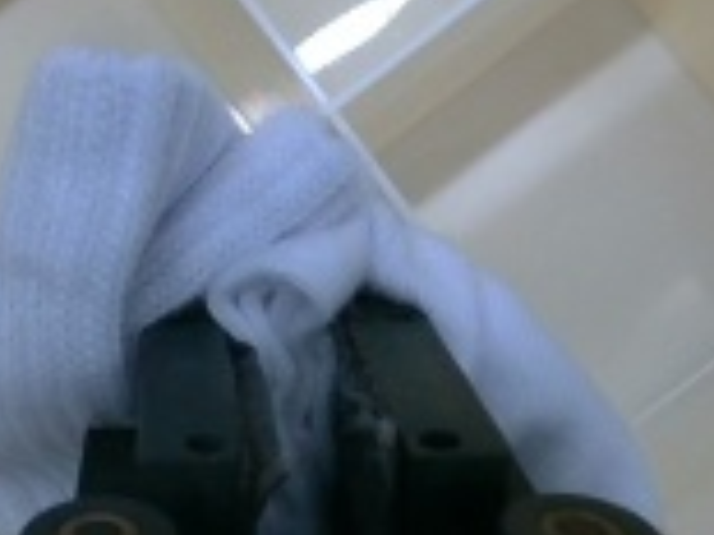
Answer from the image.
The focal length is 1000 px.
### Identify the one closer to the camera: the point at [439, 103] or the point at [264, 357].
For the point at [439, 103] versus the point at [264, 357], closer to the camera is the point at [264, 357].

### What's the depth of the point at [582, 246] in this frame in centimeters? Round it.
The range from the camera to the point at [582, 246] is 16 cm.

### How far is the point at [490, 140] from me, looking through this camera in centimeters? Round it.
The point at [490, 140] has a depth from the camera of 16 cm.

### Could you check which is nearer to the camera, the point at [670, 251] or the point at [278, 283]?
From the camera's viewpoint, the closer of the point at [670, 251] and the point at [278, 283] is the point at [278, 283].

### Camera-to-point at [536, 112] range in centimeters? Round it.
The z-distance from the camera to the point at [536, 112] is 16 cm.

